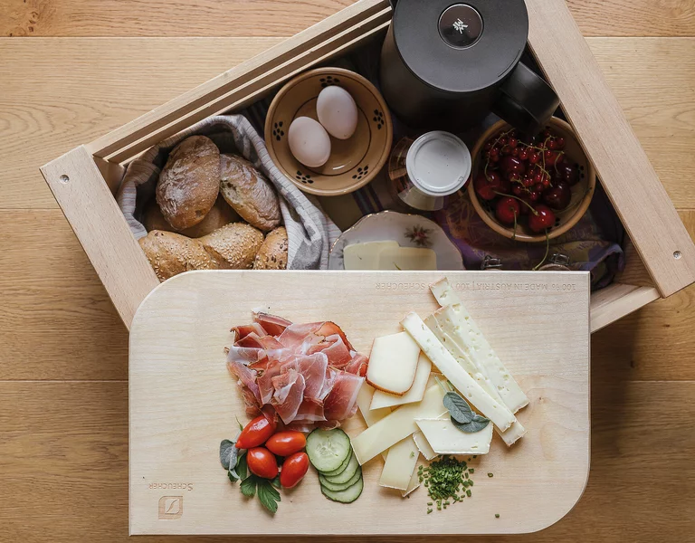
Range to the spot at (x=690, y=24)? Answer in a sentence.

It's roughly 91.8 cm from the lens.

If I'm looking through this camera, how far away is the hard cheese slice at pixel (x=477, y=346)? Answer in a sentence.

I'd say 76.3 cm.

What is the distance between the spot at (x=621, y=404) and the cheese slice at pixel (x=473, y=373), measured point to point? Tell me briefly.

About 26.2 cm, straight-line.

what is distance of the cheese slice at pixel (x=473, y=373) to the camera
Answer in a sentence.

That's 76.0 cm.

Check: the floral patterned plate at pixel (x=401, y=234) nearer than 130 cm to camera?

Yes

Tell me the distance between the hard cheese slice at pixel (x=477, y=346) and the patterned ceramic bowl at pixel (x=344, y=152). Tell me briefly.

Around 26.1 cm, point to point.

